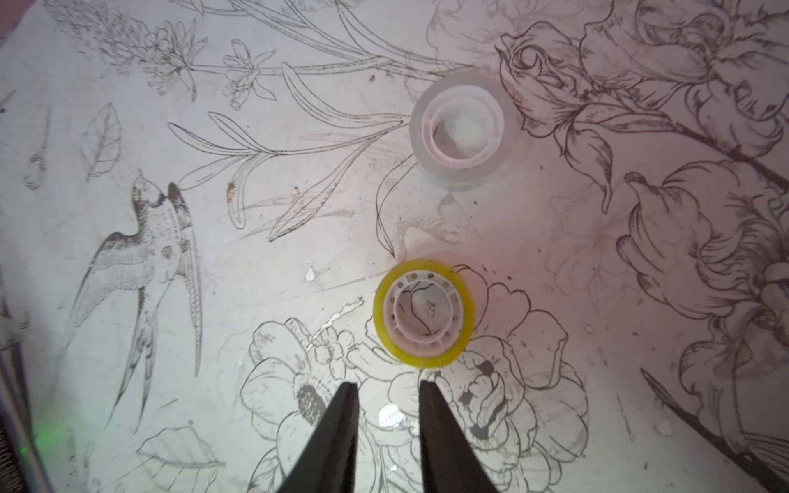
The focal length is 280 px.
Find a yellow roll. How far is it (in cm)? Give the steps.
Position in the image: (423, 360)
Edges: (373, 313), (474, 313)
Size in pixels = 474 - 373 = 101 px
Actual size ~ 4.5 cm
Distance = focal length * actual size / size in pixels = 280 * 4.5 / 101 = 12.5 cm
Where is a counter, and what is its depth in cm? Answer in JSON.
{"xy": [128, 341], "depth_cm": 17.1}
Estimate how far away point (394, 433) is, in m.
0.140
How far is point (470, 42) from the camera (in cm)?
14.2
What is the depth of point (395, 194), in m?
0.145
